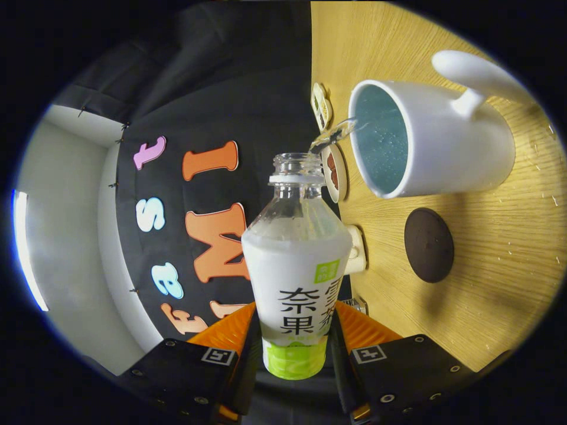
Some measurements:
### From where this photo was taken, how far away is pixel (409, 107)?
5.2 centimetres

### From where this photo was taken, how far away is the dark round coaster at (428, 243)?
17.0 centimetres

### From where this photo was taken, how far away is pixel (437, 326)?
12.7 centimetres

### From where this photo was taken, how far away is pixel (331, 285)?
9.0 centimetres

### From where this photo was taken, how far away is pixel (188, 304)?
80.2 centimetres

### From where this photo was taken, how far away is pixel (199, 107)?
82.9 centimetres

